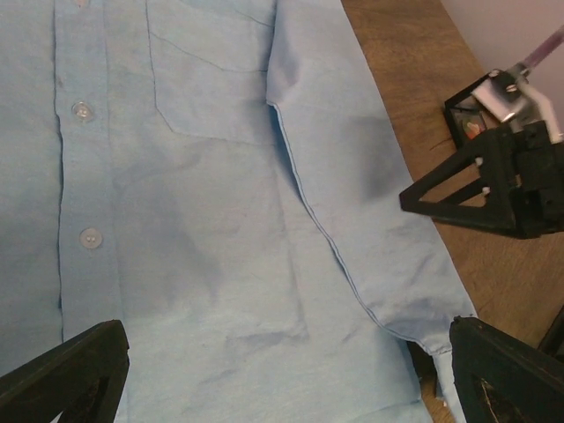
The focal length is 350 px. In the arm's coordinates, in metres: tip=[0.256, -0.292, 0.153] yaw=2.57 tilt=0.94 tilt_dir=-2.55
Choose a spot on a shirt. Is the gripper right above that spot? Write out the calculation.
Shirt: at (203, 166)
Where the gripper would land: (181, 352)
Offset right in the picture ≈ 0.002 m
Offset up in the picture ≈ 0.126 m
Picture right, in the arm's axes = (cos(yaw), sin(yaw)) = (cos(2.57), sin(2.57)) = (-0.841, 0.541)
Picture up, in the arm's axes = (-sin(yaw), cos(yaw)) = (-0.541, -0.841)
Move = offset right × picture right + offset up × picture up = 0.002 × (-0.841, 0.541) + 0.126 × (-0.541, -0.841) = (-0.070, -0.105) m
New position = tip + move = (0.256, -0.292) + (-0.070, -0.105) = (0.186, -0.397) m
Length of the move = √((-0.070)² + (-0.105)²) = 0.126 m
Lined up (within 0.02 m)? 0.126 ≥ 0.02, so no
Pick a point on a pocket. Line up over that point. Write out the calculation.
Pocket: at (210, 46)
Where the gripper would land: (181, 352)
Offset right in the picture ≈ -0.003 m
Offset up in the picture ≈ 0.244 m
Picture right, in the arm's axes = (cos(yaw), sin(yaw)) = (cos(2.57), sin(2.57)) = (-0.841, 0.541)
Picture up, in the arm's axes = (-sin(yaw), cos(yaw)) = (-0.541, -0.841)
Move = offset right × picture right + offset up × picture up = -0.003 × (-0.841, 0.541) + 0.244 × (-0.541, -0.841) = (-0.129, -0.207) m
New position = tip + move = (0.256, -0.292) + (-0.129, -0.207) = (0.127, -0.499) m
Length of the move = √((-0.129)² + (-0.207)²) = 0.244 m
Already lined up (within 0.02 m)? 0.244 ≥ 0.02, so no
